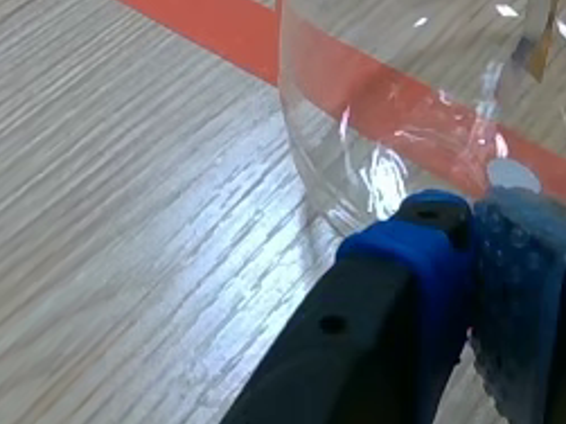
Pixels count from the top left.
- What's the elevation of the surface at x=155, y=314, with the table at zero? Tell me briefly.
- Its height is 0.0 cm.
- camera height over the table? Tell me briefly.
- It's 14.5 cm up.
